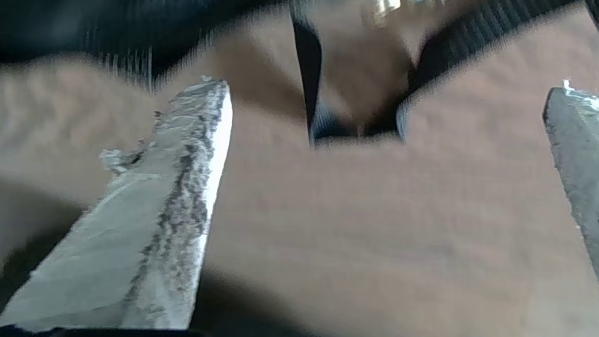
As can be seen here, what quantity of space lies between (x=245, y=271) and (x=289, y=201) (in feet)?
0.400

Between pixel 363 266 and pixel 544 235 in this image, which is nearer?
pixel 544 235

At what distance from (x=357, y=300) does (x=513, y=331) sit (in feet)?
0.480

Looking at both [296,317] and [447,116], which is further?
[296,317]

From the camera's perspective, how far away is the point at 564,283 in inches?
14.62

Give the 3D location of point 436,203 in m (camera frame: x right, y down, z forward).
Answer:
(0.099, 0.026, 0.342)

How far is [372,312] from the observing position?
0.468 m

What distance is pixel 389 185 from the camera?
0.341 meters

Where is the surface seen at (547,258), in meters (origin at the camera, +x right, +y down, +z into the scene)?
(0.189, 0.069, 0.355)

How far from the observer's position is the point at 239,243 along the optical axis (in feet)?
1.430

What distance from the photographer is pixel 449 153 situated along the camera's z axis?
307mm

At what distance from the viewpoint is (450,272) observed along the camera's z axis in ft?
1.298

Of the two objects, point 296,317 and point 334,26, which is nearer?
point 334,26

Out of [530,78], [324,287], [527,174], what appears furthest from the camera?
[324,287]

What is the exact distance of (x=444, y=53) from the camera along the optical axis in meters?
0.248

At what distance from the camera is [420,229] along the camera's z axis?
36.6 centimetres

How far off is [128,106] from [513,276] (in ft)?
1.057

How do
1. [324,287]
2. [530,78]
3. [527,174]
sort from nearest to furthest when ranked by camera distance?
[530,78]
[527,174]
[324,287]

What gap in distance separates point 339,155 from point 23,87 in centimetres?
23.2

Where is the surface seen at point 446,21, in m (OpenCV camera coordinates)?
(0.078, -0.078, 0.243)

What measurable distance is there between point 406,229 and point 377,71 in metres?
0.145

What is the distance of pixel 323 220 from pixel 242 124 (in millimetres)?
106

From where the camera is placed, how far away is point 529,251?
35.4 centimetres
